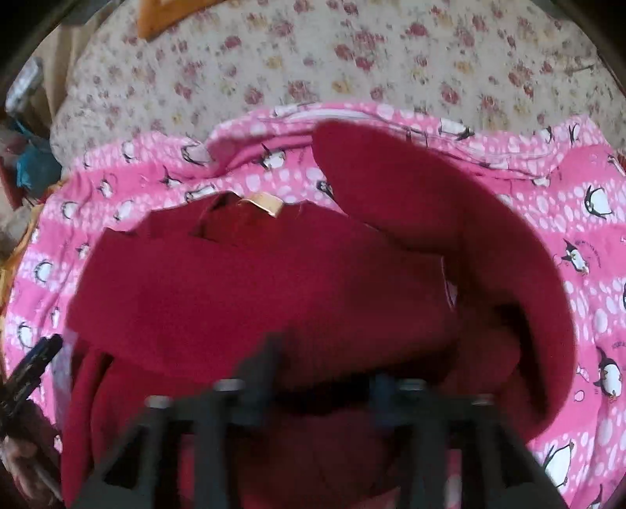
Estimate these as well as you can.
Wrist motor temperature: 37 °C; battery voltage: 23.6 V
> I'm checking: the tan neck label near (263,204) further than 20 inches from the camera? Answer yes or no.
No
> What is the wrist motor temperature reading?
37 °C
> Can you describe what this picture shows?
A dark red garment lies bunched up on a pink penguin-print cloth, with a floral fabric behind it and black gripper jaws in the foreground.
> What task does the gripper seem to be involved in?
It seems to be handling a piece of clothing, perhaps to fold it.
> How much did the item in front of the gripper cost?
The photo can't show what it cost, so I can't tell.
